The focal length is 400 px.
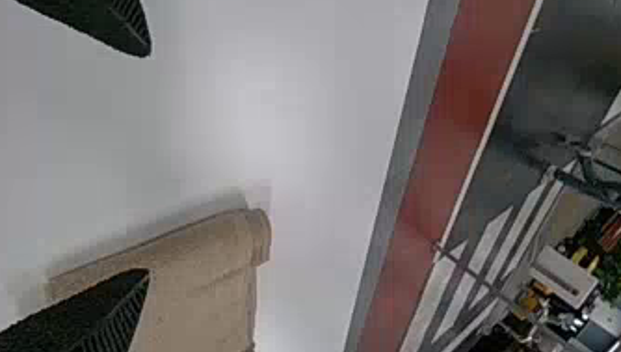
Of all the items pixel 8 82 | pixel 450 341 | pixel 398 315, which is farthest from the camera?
pixel 450 341

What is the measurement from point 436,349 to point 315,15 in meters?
6.125

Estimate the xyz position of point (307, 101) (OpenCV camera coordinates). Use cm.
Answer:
(-0.3, -6.9, 37.2)

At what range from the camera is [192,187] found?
34.2 centimetres

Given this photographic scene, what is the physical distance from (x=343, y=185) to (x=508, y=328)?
9128mm

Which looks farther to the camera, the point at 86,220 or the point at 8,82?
the point at 86,220

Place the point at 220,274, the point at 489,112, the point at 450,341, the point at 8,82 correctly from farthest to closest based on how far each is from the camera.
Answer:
the point at 450,341
the point at 489,112
the point at 220,274
the point at 8,82

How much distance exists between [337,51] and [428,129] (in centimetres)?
208.2

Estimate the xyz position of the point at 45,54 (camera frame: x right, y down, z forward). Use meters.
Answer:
(-0.149, -0.068, 0.224)

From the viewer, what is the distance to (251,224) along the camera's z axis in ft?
1.315

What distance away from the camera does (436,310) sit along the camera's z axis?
14.903 feet

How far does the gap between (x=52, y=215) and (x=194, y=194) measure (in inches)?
4.13

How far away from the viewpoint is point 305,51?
339mm

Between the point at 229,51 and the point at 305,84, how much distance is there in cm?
8.6

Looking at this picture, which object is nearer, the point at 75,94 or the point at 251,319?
the point at 75,94

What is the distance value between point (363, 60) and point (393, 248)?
103.44 inches

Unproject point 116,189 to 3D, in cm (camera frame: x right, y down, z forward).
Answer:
(-14.3, 0.9, 29.7)

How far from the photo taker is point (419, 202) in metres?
2.788

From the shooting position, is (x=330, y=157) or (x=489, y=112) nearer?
(x=330, y=157)

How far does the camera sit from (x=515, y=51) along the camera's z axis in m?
2.571

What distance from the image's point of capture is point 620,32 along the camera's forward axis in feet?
12.747

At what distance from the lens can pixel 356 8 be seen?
0.348 metres

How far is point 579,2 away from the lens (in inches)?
112.36
